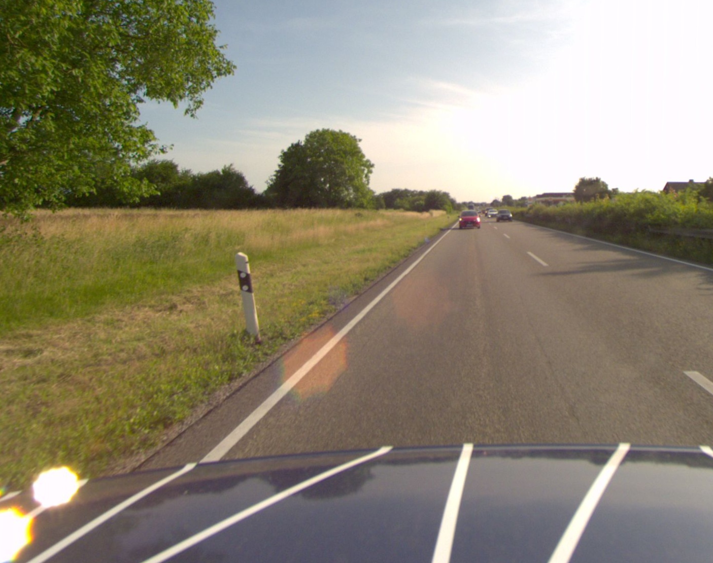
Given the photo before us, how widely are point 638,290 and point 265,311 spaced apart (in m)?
6.86

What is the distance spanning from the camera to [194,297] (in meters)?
10.7

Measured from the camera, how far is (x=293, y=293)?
10.1 meters

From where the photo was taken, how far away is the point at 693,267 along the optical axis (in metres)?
10.2

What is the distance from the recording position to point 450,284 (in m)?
10.2

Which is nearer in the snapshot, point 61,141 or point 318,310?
point 318,310

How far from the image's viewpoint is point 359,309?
8.27 meters

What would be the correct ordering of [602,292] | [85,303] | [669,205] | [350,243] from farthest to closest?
[350,243] > [669,205] > [85,303] > [602,292]

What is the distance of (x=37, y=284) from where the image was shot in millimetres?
11345

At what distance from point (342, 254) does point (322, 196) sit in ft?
126

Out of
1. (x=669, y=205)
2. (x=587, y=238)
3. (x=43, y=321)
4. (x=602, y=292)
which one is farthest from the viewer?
(x=587, y=238)

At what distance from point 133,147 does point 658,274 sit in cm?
1316

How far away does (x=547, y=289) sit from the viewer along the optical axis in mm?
8658

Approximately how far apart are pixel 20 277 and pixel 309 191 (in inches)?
1880

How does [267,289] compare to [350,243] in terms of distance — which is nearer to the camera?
[267,289]

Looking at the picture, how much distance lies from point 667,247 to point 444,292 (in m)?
8.82

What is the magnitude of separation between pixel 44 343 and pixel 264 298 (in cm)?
328

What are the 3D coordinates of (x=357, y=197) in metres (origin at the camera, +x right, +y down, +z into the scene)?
(0.50, -10.84, 60.09)

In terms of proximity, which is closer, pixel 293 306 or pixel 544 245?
pixel 293 306

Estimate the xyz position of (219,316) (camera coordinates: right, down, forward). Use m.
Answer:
(-2.17, 0.53, 8.86)

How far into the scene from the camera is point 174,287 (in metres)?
11.6

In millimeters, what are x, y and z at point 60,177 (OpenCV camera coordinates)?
(-7608, -2923, 14380)

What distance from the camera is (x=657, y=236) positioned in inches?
582
